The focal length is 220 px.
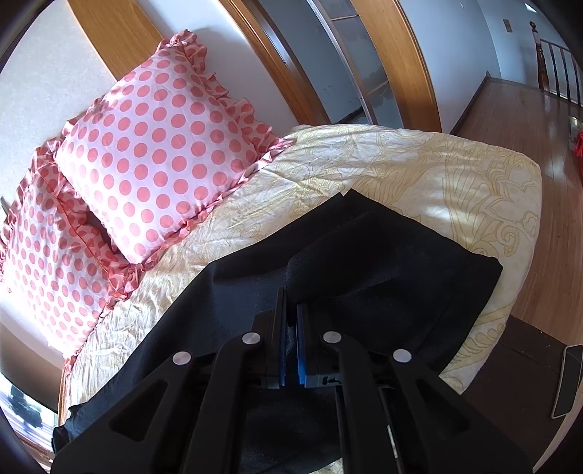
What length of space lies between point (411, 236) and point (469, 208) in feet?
0.225

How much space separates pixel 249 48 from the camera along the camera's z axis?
0.488 metres

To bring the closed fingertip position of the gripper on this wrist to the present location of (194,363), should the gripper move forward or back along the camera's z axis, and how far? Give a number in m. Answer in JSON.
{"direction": "back", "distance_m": 0.064}

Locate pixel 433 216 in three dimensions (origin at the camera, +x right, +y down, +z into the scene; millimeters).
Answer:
(127, -17, 171)

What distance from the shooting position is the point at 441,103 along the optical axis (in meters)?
1.158

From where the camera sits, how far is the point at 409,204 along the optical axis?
0.194 metres

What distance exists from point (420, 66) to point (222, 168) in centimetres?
138.3

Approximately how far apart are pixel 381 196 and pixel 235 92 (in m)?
0.511

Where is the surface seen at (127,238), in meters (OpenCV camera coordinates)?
(-0.338, 0.007, 0.375)

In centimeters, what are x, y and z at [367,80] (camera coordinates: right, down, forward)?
(52.0, -104.2, 118.1)

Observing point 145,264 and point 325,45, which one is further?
point 325,45

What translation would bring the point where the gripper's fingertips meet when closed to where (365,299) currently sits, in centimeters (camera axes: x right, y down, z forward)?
(5.0, 0.7, 1.3)

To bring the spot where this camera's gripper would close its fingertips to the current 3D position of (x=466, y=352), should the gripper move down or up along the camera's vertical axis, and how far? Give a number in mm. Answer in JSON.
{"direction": "down", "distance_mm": 39}

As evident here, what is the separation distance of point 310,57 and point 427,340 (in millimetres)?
2869

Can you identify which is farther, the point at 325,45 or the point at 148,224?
the point at 325,45

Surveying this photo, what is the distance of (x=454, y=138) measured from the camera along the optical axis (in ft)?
0.722

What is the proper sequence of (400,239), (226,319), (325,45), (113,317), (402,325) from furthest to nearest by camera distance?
(325,45), (113,317), (226,319), (400,239), (402,325)

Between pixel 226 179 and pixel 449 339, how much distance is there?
417 mm

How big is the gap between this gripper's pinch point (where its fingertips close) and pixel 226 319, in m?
0.098

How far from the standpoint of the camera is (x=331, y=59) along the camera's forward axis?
2.055 meters

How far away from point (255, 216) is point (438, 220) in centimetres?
23.3

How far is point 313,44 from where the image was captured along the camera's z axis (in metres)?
1.907

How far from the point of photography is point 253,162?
447 mm

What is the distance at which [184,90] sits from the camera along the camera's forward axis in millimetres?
334

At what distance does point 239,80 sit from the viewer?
0.502 meters

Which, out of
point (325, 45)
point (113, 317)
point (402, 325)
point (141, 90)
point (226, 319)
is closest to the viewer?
point (402, 325)

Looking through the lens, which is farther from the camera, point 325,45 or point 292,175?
point 325,45
